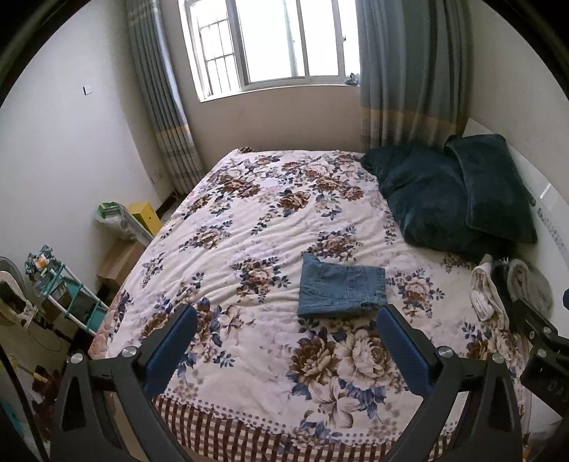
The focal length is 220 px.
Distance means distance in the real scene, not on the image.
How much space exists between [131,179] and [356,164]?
1928 mm

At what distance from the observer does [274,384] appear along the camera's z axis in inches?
19.54

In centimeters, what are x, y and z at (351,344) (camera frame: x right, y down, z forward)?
(19.3, 30.1, 55.0)

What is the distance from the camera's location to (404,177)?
2.890 ft

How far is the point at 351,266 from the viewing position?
738 mm

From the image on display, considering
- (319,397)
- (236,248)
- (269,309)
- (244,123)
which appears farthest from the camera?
(244,123)

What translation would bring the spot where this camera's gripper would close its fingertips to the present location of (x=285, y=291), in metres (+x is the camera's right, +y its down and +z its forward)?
(0.004, 0.137, 0.573)

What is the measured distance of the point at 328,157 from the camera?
1377mm

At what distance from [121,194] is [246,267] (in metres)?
1.593

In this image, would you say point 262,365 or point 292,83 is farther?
point 292,83

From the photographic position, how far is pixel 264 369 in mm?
529

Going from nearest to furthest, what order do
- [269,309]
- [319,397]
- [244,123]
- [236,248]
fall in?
[319,397]
[269,309]
[236,248]
[244,123]

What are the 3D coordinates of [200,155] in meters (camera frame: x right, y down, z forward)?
(-0.861, -0.864, 2.003)

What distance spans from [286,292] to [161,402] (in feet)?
1.847

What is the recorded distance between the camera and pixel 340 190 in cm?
110.1

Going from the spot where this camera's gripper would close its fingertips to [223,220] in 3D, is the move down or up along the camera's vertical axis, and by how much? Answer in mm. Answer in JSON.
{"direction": "up", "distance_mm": 128}

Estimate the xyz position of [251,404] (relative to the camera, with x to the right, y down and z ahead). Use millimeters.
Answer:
(-87, 441, 455)

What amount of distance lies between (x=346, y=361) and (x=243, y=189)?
1.006 meters

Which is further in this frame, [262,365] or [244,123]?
[244,123]

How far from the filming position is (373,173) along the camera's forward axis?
119.0cm

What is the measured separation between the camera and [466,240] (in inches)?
26.08

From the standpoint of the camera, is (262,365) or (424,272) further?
(424,272)

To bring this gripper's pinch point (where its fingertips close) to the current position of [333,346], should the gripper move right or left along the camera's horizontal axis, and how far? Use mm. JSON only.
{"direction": "right", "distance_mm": 141}

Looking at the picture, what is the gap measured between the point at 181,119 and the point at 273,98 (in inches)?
35.94

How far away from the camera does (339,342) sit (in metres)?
0.563

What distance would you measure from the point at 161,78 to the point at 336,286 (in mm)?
2219

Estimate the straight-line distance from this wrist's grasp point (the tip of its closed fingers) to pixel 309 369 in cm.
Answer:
50.7
